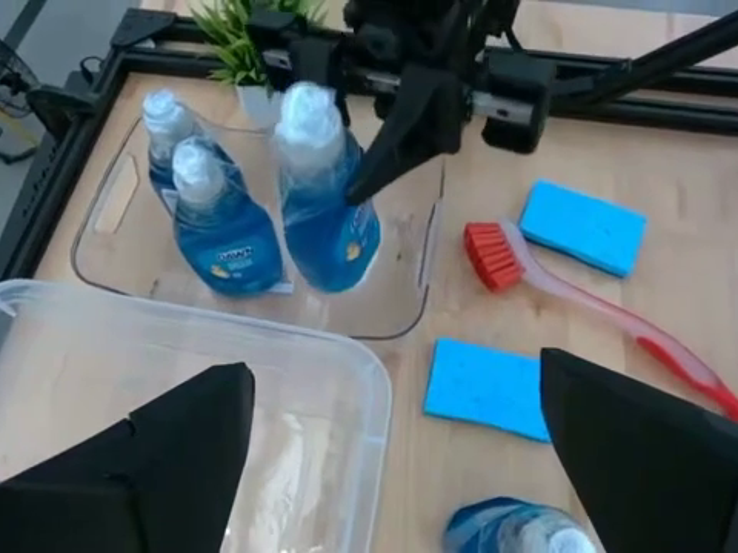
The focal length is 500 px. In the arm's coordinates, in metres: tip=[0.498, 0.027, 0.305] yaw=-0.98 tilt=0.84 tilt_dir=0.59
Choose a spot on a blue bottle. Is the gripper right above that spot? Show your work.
Blue bottle: at (503, 524)
Where the gripper would land: (367, 469)
Error right in the image ~ 0.072 m
Error up in the image ~ -0.025 m
Image right, in the arm's axes = (cos(yaw), sin(yaw)) = (cos(-0.98), sin(-0.98)) = (0.557, -0.830)
Image up, in the arm's axes = (-sin(yaw), cos(yaw)) = (0.830, 0.557)
Move = error right * image right + error up * image up = 0.072 * (0.557, -0.830) + (-0.025) * (0.830, 0.557) = (0.019, -0.074) m
New position = tip + move = (0.498, 0.027) + (0.019, -0.074) = (0.517, -0.047) m
Length of the move = sqrt(0.019**2 + (-0.074)**2) = 0.076 m
Lined up (within 0.02 m)? 0.076 >= 0.02, so no
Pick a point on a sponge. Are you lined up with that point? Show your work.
Sponge: at (575, 223)
Where the gripper would land: (367, 469)
Error right in the image ~ 0.200 m
Error up in the image ~ 0.226 m
Image right, in the arm's axes = (cos(yaw), sin(yaw)) = (cos(-0.98), sin(-0.98)) = (0.557, -0.830)
Image up, in the arm's axes = (-sin(yaw), cos(yaw)) = (0.830, 0.557)
Move = error right * image right + error up * image up = 0.200 * (0.557, -0.830) + 0.226 * (0.830, 0.557) = (0.299, -0.040) m
New position = tip + move = (0.498, 0.027) + (0.299, -0.040) = (0.797, -0.013) m
Length of the move = sqrt(0.299**2 + (-0.040)**2) = 0.302 m
Lined up (within 0.02 m)? 0.302 >= 0.02, so no
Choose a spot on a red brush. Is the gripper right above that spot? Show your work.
Red brush: at (497, 246)
Where the gripper would land: (367, 469)
Error right in the image ~ 0.121 m
Error up in the image ~ 0.197 m
Image right, in the arm's axes = (cos(yaw), sin(yaw)) = (cos(-0.98), sin(-0.98)) = (0.557, -0.830)
Image up, in the arm's axes = (-sin(yaw), cos(yaw)) = (0.830, 0.557)
Move = error right * image right + error up * image up = 0.121 * (0.557, -0.830) + 0.197 * (0.830, 0.557) = (0.231, 0.009) m
New position = tip + move = (0.498, 0.027) + (0.231, 0.009) = (0.729, 0.036) m
Length of the move = sqrt(0.231**2 + 0.009**2) = 0.231 m
Lined up (within 0.02 m)? 0.231 >= 0.02, so no
